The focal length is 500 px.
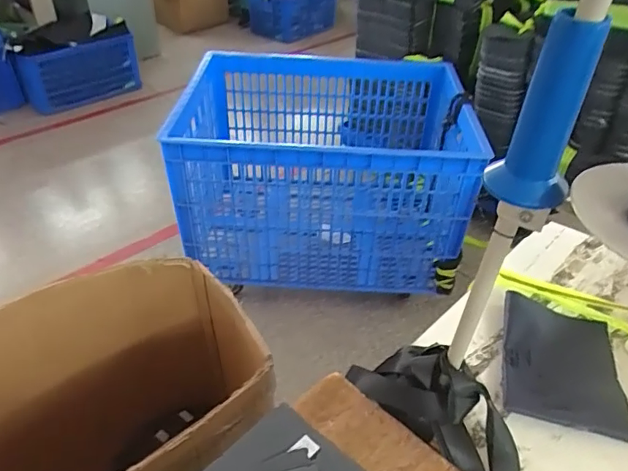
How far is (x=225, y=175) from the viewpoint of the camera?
54.82 inches

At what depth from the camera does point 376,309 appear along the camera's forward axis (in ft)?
5.71

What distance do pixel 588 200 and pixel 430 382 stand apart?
261mm

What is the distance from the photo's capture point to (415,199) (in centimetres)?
136.2

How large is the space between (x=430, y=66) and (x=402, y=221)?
2.058 feet

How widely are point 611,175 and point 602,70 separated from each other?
1383 mm

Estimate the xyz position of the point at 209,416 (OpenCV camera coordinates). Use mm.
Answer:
(-149, 257, 713)

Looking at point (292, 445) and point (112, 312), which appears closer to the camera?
point (292, 445)

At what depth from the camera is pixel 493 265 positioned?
0.42 meters

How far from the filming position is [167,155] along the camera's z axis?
1346 millimetres

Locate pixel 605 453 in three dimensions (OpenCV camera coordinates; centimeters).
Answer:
(29.6, 22.1, 50.8)

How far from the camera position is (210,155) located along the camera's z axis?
4.325 ft

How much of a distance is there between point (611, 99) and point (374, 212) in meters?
0.83

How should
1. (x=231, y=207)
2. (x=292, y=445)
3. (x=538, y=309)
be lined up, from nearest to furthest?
(x=292, y=445) < (x=538, y=309) < (x=231, y=207)

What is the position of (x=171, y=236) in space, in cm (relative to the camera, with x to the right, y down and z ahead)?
(-61.5, 0.5, 216.1)

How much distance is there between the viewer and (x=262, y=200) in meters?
1.45

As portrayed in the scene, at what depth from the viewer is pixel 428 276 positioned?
5.237 feet

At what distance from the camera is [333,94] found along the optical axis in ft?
5.95

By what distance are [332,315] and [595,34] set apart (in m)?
1.53

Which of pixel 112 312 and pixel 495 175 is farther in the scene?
pixel 112 312

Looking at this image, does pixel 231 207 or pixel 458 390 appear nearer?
pixel 458 390

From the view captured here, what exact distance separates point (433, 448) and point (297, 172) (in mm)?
983

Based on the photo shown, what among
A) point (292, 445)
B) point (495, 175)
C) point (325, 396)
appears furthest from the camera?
point (325, 396)
